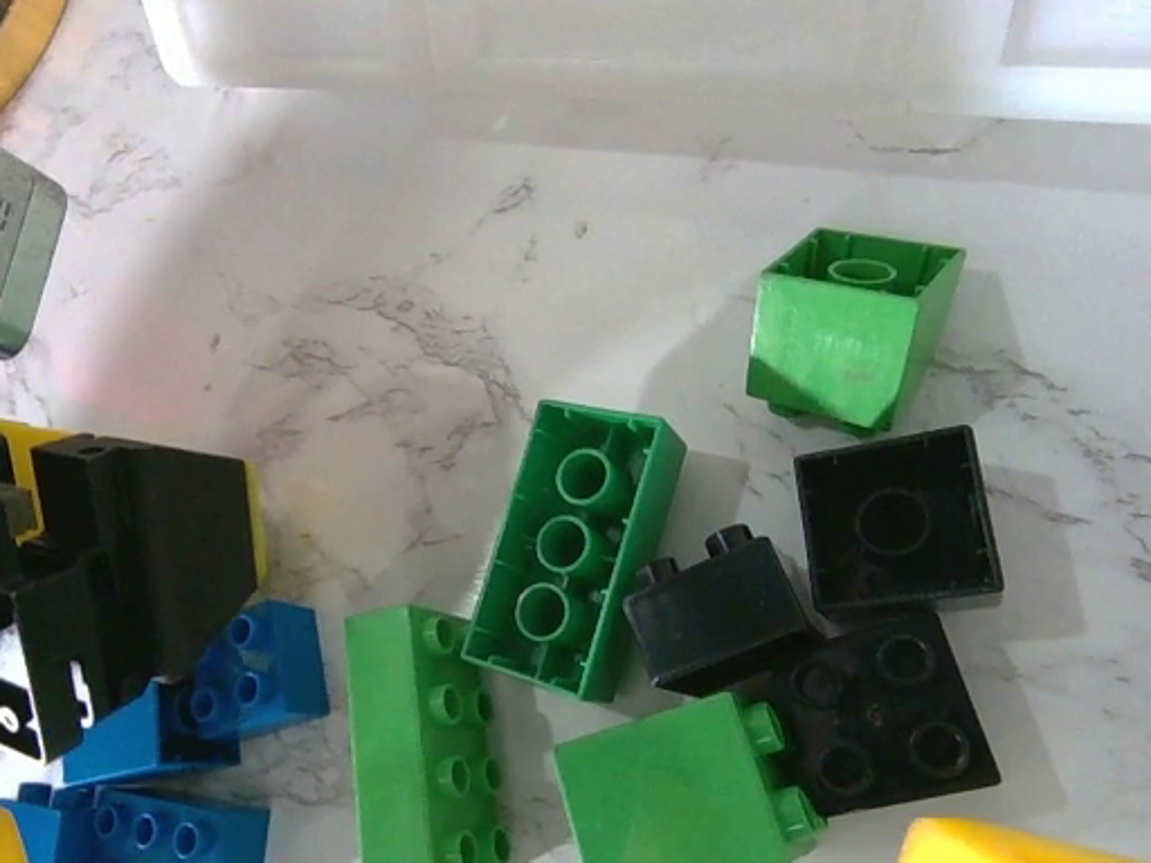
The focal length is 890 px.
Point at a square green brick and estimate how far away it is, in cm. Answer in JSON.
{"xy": [677, 805], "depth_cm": 16.4}
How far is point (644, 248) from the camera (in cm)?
23.1
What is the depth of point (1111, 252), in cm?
17.7
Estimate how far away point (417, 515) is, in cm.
24.7
